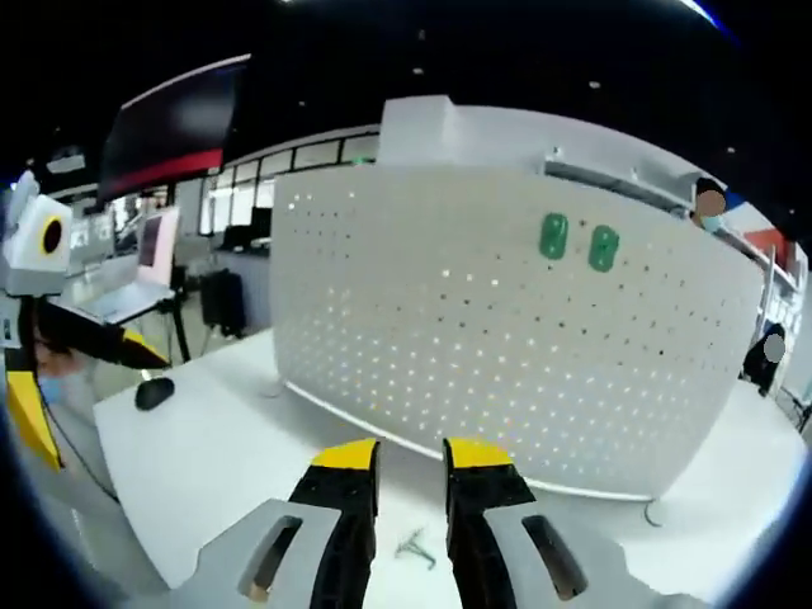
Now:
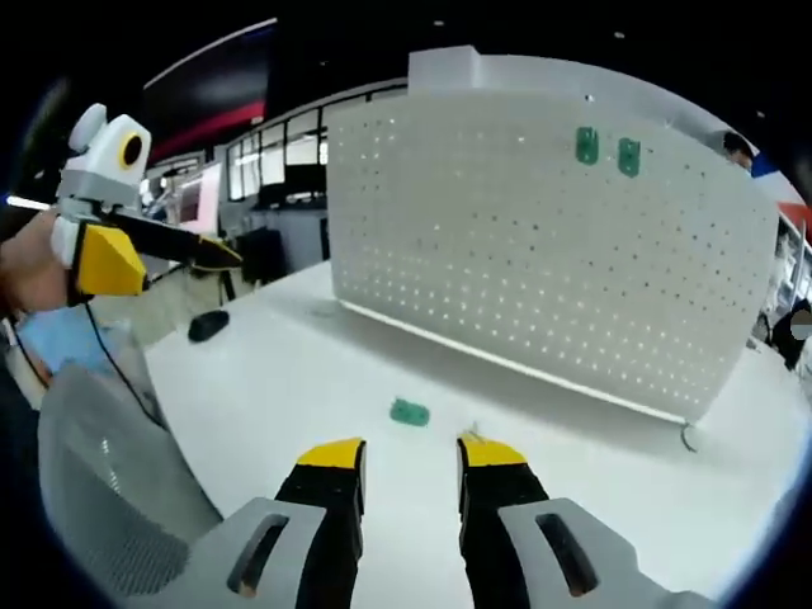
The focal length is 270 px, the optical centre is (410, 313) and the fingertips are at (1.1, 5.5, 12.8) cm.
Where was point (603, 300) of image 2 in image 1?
[567, 384]
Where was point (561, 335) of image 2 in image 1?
[518, 421]
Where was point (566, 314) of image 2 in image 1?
[524, 399]
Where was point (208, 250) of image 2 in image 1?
[132, 349]
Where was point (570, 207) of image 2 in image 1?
[531, 300]
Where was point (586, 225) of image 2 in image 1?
[547, 324]
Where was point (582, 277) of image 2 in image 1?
[544, 363]
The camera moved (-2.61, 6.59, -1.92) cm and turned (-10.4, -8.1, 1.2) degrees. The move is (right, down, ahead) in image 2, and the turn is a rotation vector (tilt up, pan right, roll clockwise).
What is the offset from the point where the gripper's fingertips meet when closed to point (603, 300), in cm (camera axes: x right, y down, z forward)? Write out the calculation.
Match in image 1: (567, 384)
Lens distortion: too large to triangulate
Estimated depth ≈ 26.4 cm
Right of the camera ≈ 23.2 cm
Down from the camera ≈ -1.7 cm
Offset = (right, down, depth) - fingertips = (23.2, -1.7, 26.4) - (1.1, 5.5, 12.8) = (22.1, -7.2, 13.6) cm
Would closing now pinch that exact spot? no
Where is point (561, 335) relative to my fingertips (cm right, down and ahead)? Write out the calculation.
Match in image 1: (518, 421)
Lens distortion: too large to triangulate
Estimated depth ≈ 31.3 cm
Right of the camera ≈ 19.7 cm
Down from the camera ≈ 2.9 cm
Offset = (right, down, depth) - fingertips = (19.7, 2.9, 31.3) - (1.1, 5.5, 12.8) = (18.6, -2.6, 18.5) cm
Would closing now pinch that exact spot? no
